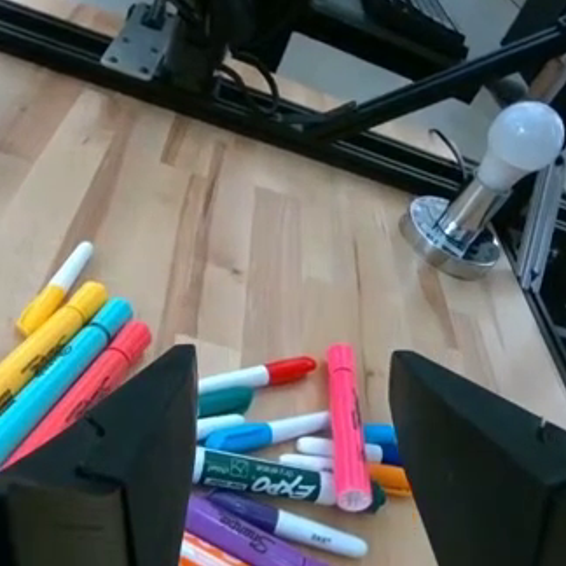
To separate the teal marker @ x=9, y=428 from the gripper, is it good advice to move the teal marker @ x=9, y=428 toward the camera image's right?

no

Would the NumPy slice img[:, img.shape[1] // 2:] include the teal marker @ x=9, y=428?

no

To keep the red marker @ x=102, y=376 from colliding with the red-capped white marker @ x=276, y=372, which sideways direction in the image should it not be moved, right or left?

right

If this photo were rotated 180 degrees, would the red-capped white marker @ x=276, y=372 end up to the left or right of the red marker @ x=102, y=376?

left

